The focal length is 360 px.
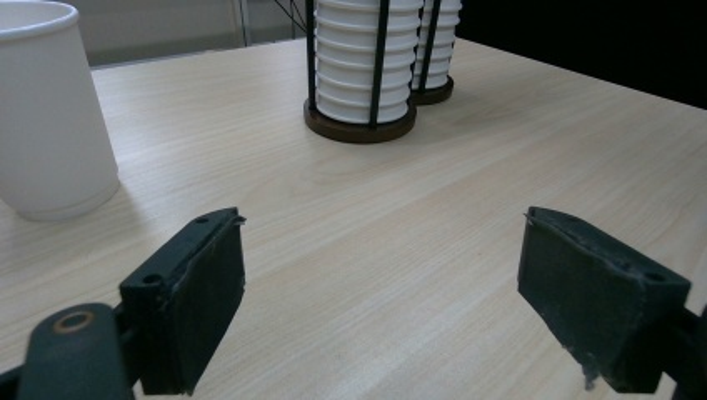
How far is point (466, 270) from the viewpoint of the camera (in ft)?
0.666

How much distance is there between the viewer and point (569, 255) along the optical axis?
78 mm

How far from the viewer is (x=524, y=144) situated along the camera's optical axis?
0.323 metres

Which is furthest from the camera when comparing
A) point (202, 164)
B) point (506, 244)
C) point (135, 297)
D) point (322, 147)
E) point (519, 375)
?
point (322, 147)

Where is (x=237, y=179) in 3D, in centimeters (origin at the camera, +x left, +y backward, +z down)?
(8.5, -26.5, -1.5)

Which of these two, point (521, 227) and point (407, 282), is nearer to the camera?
point (407, 282)

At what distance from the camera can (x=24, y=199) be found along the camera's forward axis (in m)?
0.208

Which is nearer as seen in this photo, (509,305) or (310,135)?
(509,305)

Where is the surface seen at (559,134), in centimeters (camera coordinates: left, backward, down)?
(-19.5, -34.0, -6.3)

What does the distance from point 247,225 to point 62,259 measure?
0.100 m

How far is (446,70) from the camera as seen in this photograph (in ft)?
1.267

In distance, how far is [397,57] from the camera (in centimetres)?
28.5

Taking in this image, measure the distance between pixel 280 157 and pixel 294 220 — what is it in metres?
0.079

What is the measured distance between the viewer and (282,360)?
6.19 inches

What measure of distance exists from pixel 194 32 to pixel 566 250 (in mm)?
1794

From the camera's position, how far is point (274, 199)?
0.811 ft

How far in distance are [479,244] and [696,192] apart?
0.193 m

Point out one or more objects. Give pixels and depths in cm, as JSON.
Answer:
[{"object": "single cup", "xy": [45, 109], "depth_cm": 18.4}]
